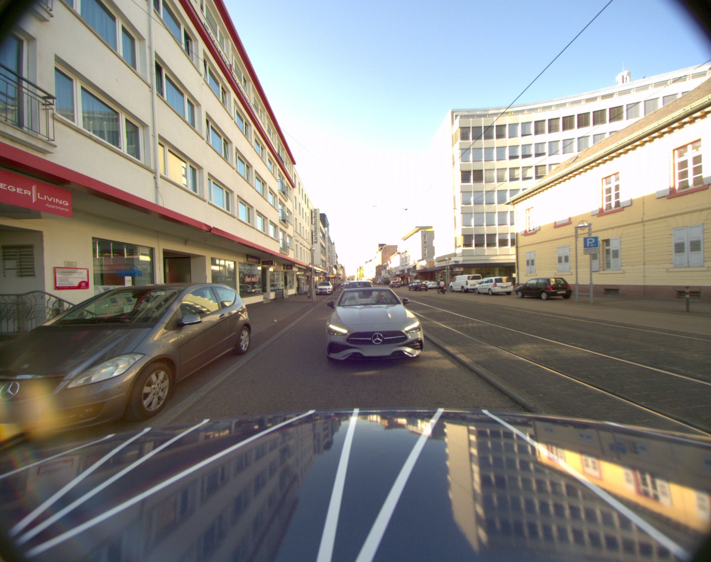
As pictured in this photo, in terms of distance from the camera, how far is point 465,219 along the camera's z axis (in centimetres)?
3734

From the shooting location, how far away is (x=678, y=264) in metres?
12.6

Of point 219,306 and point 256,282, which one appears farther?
point 256,282

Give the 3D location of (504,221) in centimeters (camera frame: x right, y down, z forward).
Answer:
(2196, -927, 3703)

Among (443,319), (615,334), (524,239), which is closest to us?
(615,334)

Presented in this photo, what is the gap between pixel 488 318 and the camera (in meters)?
9.41

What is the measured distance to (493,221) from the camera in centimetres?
3719

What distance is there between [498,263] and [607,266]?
1979cm

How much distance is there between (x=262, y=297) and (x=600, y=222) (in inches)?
928

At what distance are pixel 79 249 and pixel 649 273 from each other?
952 inches

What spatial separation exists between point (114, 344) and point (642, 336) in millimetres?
10690

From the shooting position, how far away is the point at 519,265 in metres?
24.4

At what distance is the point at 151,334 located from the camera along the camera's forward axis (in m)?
3.15

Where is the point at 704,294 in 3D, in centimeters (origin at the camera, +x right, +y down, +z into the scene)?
(1626, 50, 1168)

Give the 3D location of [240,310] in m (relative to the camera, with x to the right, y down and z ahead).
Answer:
(-2.64, 0.59, 5.64)

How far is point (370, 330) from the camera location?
14.2 ft

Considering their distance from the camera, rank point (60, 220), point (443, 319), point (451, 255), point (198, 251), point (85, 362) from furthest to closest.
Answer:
point (451, 255) → point (198, 251) → point (443, 319) → point (60, 220) → point (85, 362)

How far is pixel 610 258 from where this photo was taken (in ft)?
52.7

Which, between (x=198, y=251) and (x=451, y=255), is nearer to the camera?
(x=198, y=251)

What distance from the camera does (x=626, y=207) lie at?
14848 mm

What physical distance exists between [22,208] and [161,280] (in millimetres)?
4965

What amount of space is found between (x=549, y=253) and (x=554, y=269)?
4.65 feet

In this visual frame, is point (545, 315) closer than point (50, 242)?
No
